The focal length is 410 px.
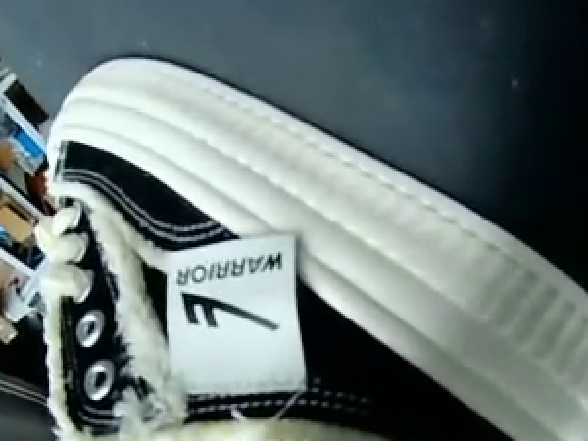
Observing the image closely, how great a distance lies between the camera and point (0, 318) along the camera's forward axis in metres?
2.361

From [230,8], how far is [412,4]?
0.046 meters

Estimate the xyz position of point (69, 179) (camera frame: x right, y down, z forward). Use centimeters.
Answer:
(-8.8, -2.0, 14.5)

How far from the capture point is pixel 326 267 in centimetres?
8.9

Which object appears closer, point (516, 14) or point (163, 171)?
point (516, 14)

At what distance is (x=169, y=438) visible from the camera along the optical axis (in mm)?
81

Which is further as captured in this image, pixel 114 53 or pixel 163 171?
pixel 114 53

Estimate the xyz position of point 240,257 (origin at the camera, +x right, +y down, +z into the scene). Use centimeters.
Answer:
(-1.2, 0.8, 9.4)

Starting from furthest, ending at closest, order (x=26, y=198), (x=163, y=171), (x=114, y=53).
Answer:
(x=26, y=198), (x=114, y=53), (x=163, y=171)

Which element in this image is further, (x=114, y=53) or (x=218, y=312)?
(x=114, y=53)

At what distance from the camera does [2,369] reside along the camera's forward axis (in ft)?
10.067

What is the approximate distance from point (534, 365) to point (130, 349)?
0.098 m

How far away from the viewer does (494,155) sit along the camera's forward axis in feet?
0.228

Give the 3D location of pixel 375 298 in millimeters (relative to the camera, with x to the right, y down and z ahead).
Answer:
(17, 16, 84)

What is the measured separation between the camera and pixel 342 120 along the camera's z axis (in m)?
0.095

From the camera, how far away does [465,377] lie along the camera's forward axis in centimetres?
7.3

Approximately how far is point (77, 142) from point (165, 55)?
0.164 ft

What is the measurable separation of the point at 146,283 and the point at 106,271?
18 millimetres

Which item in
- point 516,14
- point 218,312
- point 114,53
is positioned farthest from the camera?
point 114,53

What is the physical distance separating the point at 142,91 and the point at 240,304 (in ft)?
0.277

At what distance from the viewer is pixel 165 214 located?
4.45 inches

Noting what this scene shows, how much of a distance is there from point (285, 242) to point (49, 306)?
0.091m

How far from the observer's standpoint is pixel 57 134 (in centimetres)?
15.5
